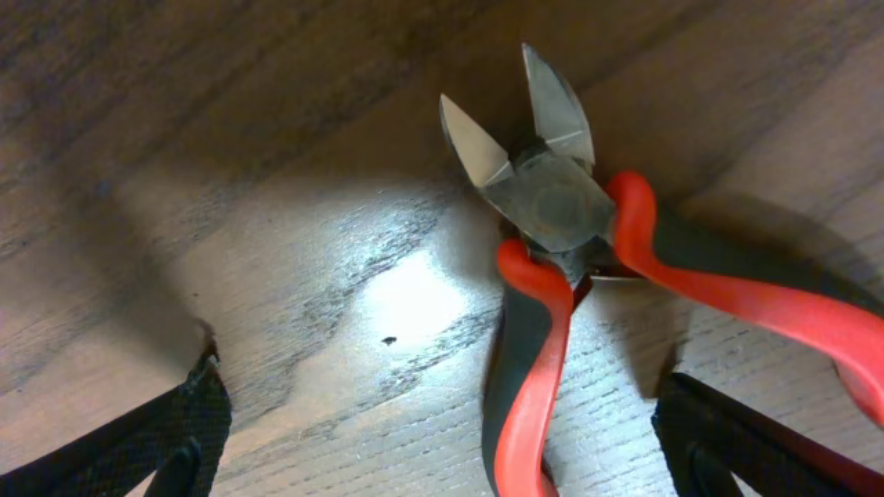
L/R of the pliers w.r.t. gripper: right
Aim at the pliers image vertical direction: up
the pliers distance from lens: 7 centimetres
